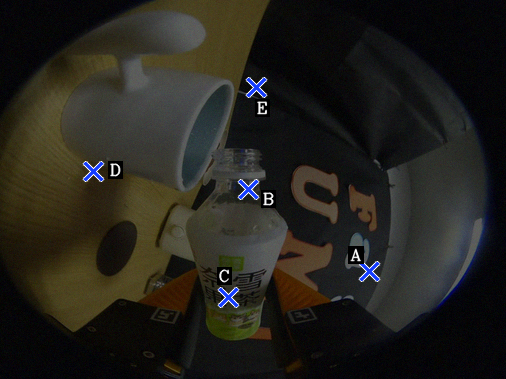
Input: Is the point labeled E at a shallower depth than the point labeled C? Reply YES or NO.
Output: NO.
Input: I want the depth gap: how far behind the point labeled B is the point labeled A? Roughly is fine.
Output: 60 centimetres.
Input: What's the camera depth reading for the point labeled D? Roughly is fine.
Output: 10 centimetres.
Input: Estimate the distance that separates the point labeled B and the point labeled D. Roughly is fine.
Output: 13 centimetres.
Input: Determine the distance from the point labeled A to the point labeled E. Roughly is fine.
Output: 124 centimetres.
